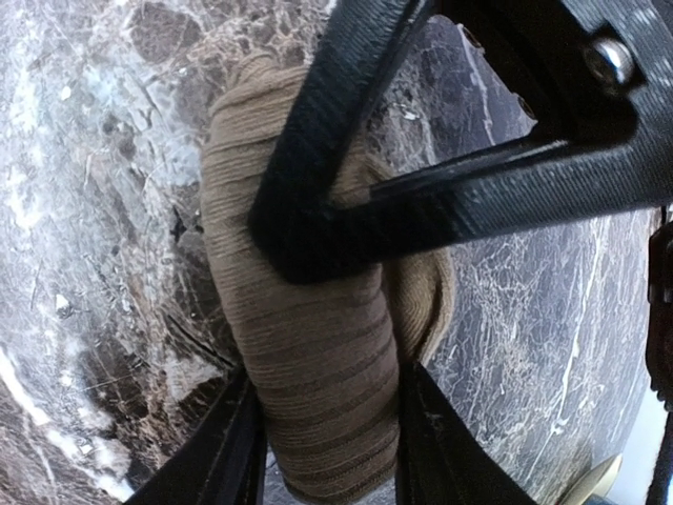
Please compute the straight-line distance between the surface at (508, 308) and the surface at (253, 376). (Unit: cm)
11.5

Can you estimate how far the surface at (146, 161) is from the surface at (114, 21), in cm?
3.6

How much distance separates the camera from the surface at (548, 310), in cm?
15.7

